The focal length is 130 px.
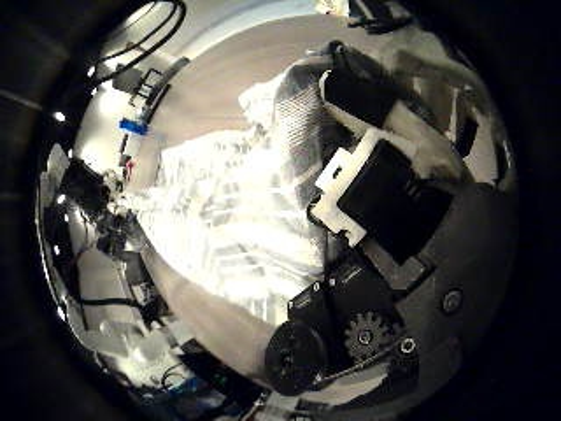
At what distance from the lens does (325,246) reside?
11.8cm

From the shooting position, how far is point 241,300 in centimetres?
16.1

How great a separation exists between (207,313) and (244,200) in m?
0.26

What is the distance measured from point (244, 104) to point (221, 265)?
0.836 ft

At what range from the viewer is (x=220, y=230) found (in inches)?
7.15

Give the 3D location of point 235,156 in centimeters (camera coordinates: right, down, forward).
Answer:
(-5.8, -7.2, 17.8)

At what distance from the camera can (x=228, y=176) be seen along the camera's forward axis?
0.596 feet

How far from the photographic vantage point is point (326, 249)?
11.9 centimetres

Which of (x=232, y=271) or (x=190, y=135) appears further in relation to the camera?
(x=190, y=135)

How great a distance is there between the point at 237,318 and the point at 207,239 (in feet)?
0.48

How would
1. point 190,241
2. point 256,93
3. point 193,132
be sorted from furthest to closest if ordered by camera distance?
1. point 193,132
2. point 190,241
3. point 256,93

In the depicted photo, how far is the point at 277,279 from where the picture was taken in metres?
0.14

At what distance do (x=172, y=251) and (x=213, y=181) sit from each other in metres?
0.19

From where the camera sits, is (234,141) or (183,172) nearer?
(234,141)

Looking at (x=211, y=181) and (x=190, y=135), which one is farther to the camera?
(x=190, y=135)

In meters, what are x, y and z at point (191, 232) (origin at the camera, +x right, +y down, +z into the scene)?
(-0.151, 0.046, 0.211)

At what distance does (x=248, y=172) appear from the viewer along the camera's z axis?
0.17m

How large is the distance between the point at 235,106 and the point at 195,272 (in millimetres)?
317

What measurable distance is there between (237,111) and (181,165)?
16.8cm

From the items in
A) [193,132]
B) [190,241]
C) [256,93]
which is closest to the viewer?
[256,93]

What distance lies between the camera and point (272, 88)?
160 mm

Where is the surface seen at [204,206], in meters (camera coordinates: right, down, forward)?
(-0.118, -0.001, 0.201)

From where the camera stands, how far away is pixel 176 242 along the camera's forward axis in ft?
0.76
